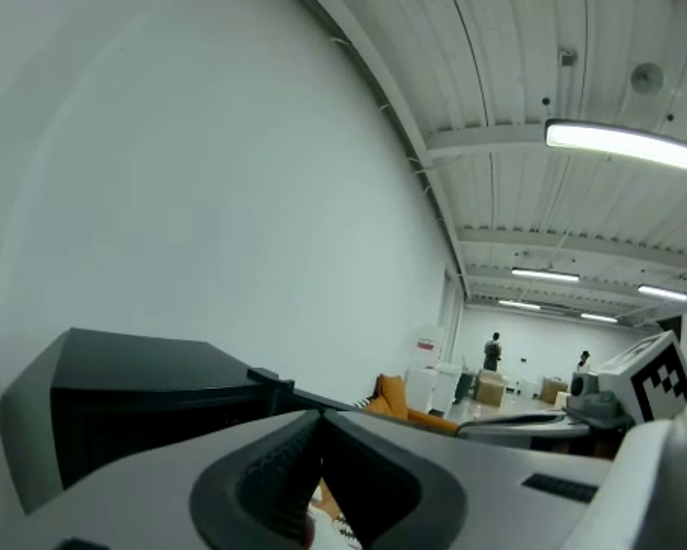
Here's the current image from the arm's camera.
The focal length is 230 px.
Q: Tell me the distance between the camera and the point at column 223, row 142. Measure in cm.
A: Around 62 cm.
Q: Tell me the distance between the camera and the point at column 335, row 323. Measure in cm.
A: Around 118 cm.
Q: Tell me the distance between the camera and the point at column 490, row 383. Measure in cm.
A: Around 432 cm.
